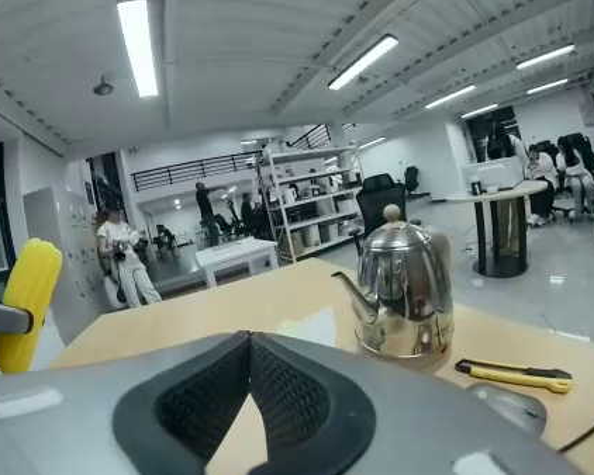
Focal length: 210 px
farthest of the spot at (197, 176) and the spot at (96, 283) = spot at (197, 176)
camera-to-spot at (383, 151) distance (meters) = 5.17
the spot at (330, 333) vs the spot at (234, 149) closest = spot at (330, 333)
